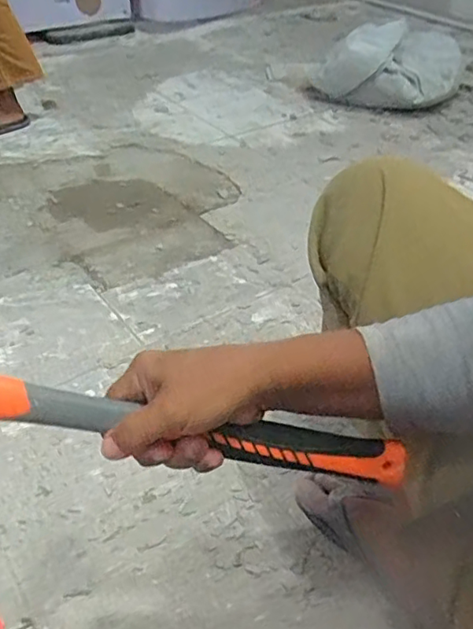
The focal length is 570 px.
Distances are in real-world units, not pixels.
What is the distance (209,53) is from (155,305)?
1.60 meters

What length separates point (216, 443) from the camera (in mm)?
406

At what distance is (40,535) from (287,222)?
0.80 metres

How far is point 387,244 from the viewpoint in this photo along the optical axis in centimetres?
51.3

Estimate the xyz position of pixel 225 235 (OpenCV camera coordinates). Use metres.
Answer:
(-0.023, -0.166, 1.202)

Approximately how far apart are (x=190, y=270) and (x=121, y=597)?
618 millimetres

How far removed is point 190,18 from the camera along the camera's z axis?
2.55 metres

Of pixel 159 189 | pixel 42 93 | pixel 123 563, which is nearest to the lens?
pixel 123 563

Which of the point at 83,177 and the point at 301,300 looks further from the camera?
the point at 83,177

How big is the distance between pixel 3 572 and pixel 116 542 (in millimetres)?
126

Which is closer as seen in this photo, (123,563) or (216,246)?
(123,563)

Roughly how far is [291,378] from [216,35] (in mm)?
2351

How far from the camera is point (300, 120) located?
1711 mm

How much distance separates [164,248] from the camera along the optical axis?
1.16 metres

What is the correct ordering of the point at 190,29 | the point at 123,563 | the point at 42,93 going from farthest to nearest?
the point at 190,29, the point at 42,93, the point at 123,563

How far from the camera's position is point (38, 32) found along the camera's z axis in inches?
84.13

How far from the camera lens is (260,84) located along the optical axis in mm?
1995

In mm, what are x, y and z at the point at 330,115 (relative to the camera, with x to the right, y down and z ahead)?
(280, -589, 1710)

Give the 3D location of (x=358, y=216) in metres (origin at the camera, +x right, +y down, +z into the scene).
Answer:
(0.114, -0.091, 0.536)

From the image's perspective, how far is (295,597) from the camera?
62.0 cm

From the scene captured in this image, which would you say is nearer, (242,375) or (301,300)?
(242,375)

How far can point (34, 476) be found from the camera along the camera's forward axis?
0.73 meters

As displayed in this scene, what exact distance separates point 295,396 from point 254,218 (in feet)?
2.91
